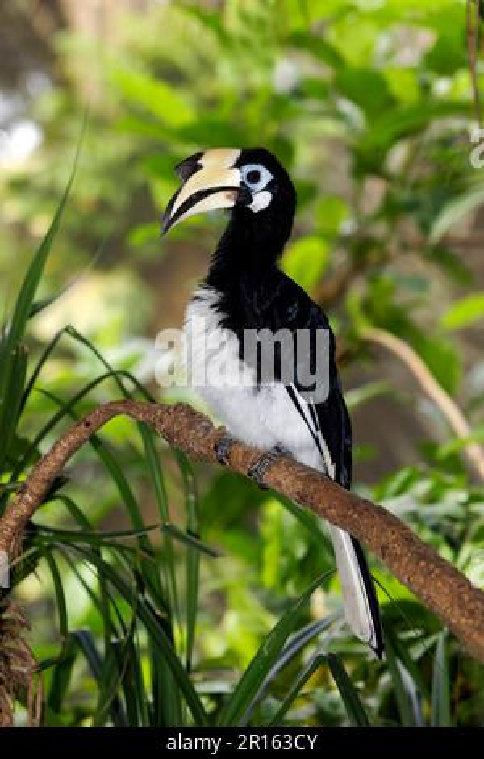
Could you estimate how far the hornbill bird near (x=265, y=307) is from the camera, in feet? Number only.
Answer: 5.3
